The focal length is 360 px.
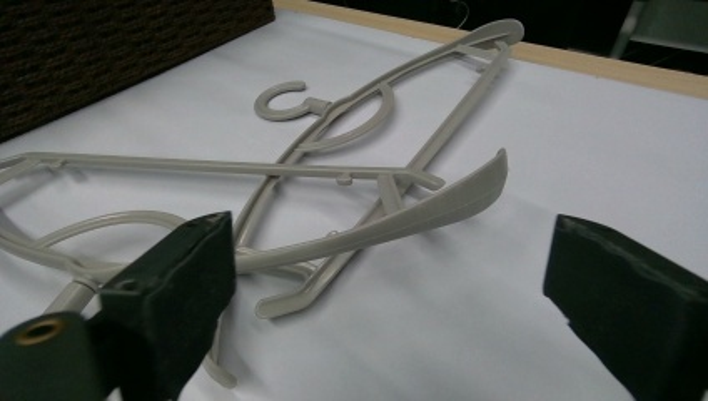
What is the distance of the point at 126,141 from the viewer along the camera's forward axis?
0.323m

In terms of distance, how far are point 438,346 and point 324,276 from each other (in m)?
0.068

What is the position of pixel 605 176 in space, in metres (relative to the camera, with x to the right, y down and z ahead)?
(0.170, -0.016, 0.244)

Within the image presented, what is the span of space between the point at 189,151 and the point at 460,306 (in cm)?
24.5

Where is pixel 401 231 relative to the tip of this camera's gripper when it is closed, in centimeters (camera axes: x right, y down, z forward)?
(1.5, 0.9, 6.7)

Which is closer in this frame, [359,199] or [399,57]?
[359,199]

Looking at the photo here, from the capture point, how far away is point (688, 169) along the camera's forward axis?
0.240m

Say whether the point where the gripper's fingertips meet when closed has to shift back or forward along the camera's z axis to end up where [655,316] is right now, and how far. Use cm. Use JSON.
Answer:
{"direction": "back", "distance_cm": 4.8}

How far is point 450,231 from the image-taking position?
0.730 feet

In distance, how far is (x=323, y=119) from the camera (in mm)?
303

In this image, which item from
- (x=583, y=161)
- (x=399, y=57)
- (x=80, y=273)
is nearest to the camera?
(x=80, y=273)

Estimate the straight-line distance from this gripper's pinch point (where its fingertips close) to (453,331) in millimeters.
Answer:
98

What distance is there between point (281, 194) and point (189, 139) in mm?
120

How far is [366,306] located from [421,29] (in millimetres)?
434

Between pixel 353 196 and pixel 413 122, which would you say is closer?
pixel 353 196

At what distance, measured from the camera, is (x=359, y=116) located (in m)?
0.318

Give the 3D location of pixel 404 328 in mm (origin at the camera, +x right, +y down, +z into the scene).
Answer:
(26, 64, 183)

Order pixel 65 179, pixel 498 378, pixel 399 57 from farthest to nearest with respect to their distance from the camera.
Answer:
pixel 399 57, pixel 65 179, pixel 498 378

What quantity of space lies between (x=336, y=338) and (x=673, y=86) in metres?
0.397

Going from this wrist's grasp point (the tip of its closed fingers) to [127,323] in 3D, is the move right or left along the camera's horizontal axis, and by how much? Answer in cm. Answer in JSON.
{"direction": "left", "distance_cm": 4.5}

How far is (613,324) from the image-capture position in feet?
0.241

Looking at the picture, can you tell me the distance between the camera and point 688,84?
344 millimetres

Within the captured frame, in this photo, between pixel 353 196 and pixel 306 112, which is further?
pixel 306 112

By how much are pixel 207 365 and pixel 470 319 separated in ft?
0.423

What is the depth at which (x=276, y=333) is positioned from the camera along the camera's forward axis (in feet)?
0.612

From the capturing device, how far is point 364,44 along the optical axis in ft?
1.394

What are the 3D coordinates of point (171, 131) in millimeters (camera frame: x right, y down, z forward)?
(-165, -63, 328)
